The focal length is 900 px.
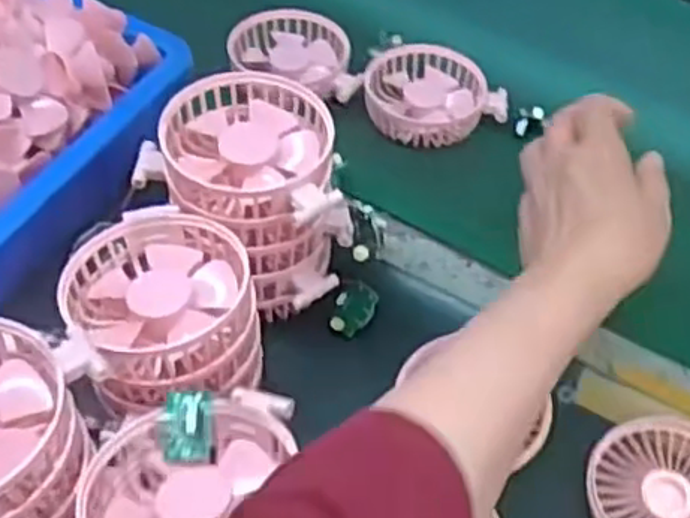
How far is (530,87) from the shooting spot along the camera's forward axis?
688 millimetres

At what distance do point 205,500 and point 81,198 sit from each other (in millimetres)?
236

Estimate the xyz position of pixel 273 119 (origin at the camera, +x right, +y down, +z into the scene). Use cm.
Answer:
(-4.0, -7.8, 50.8)

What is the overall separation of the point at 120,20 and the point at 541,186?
297 mm

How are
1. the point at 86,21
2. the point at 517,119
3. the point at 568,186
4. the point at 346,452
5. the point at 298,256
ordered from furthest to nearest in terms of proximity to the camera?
the point at 517,119, the point at 86,21, the point at 298,256, the point at 568,186, the point at 346,452

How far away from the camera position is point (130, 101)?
58.4 cm

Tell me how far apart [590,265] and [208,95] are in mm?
237

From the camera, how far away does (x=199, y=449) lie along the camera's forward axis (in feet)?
1.327

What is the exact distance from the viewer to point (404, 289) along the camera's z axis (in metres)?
0.541

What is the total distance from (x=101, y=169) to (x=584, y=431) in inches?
12.89

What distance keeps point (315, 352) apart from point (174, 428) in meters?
0.148

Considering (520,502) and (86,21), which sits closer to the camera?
(520,502)

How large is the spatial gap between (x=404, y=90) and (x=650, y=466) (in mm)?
332

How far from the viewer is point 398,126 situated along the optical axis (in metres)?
0.653

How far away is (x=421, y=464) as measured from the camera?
12.81 inches

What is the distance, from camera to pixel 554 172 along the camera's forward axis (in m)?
0.471

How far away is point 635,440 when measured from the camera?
1.617 feet

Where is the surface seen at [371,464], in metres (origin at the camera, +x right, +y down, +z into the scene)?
(0.010, 0.073, 0.321)

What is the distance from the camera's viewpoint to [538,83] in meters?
0.692

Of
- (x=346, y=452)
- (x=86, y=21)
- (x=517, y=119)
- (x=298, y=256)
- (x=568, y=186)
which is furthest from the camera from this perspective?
(x=517, y=119)

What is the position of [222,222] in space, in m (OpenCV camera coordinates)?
(-0.063, -0.019, 0.473)

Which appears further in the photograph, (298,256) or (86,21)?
(86,21)
